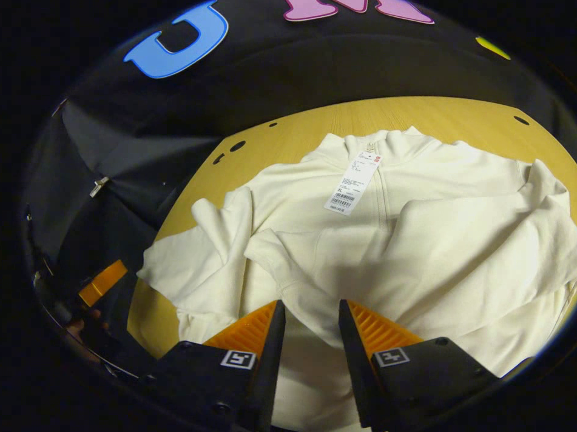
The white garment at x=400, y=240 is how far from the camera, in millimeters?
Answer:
Maybe 139 millimeters.
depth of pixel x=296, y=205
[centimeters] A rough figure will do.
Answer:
27 centimeters or so.
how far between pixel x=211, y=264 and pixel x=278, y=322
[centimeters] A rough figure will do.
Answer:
Roughly 20 centimeters in a straight line.
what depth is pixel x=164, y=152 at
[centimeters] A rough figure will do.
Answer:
Roughly 62 centimeters.
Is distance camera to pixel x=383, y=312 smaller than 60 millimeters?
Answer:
no
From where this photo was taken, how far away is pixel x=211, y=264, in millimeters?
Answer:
Looks like 267 millimeters.
